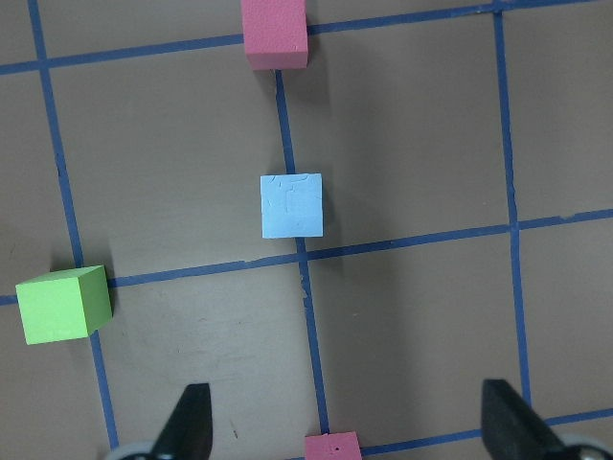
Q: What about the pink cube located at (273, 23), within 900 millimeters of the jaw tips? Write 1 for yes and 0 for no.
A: 1
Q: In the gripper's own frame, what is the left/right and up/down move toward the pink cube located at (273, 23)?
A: 46 millimeters to the left and 223 millimeters up
